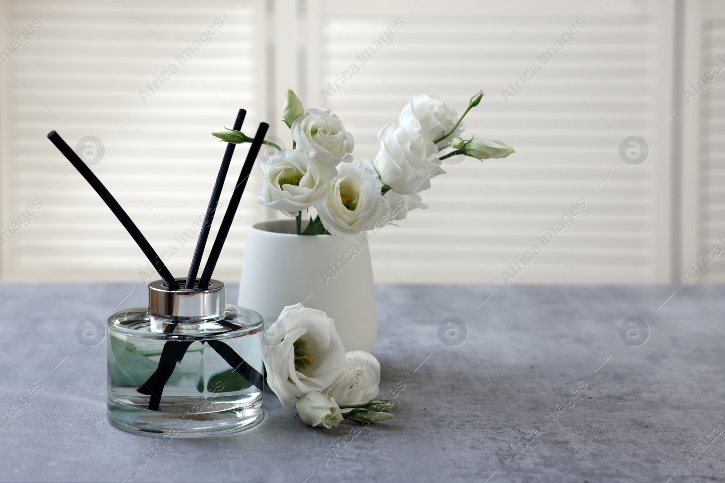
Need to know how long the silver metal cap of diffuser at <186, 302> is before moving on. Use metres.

0.042 m

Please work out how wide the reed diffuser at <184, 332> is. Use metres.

0.084 m

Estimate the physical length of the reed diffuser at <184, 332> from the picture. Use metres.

0.179 m

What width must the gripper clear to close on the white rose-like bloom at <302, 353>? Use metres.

0.047 m

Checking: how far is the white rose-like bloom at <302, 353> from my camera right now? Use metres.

0.558 m

